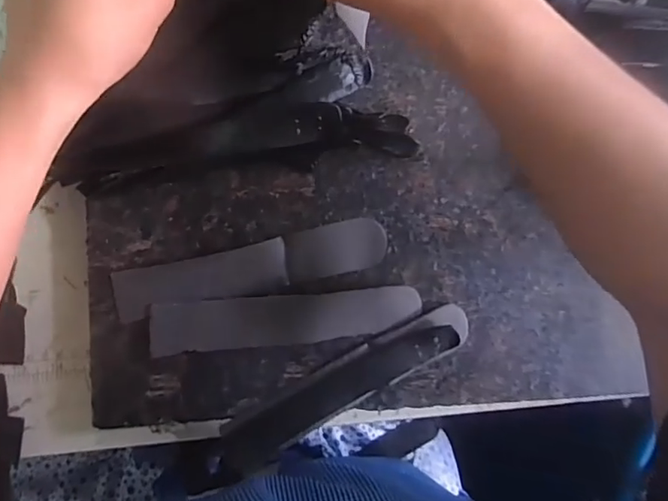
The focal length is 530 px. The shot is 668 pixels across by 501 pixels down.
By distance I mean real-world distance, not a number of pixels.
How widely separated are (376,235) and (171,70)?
179 millimetres

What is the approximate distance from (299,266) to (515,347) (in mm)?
172

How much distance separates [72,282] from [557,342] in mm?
356

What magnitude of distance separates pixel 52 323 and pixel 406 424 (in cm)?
33.1

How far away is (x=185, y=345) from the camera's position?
34.6 centimetres

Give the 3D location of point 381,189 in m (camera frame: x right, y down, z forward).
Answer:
(0.031, -0.044, 0.386)

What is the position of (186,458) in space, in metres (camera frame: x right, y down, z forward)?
(-0.125, 0.173, 0.440)

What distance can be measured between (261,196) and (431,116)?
0.136 meters

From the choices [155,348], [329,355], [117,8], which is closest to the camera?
[117,8]

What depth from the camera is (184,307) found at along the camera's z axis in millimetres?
344

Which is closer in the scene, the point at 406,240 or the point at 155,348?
the point at 155,348

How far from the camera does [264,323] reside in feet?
1.209

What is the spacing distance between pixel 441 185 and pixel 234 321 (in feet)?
0.582

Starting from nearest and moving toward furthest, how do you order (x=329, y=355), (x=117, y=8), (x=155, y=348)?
(x=117, y=8) < (x=155, y=348) < (x=329, y=355)

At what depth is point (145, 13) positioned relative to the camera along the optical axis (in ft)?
0.744

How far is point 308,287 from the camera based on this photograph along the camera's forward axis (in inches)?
14.82

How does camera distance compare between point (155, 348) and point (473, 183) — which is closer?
point (155, 348)

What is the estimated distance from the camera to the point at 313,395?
376 millimetres

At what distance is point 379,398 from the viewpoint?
39.6 cm

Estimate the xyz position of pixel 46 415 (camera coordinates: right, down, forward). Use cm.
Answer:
(-20.3, 11.7, 35.3)

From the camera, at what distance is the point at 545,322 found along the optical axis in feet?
1.400

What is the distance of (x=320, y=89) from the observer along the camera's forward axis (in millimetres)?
334

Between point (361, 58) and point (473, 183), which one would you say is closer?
point (361, 58)
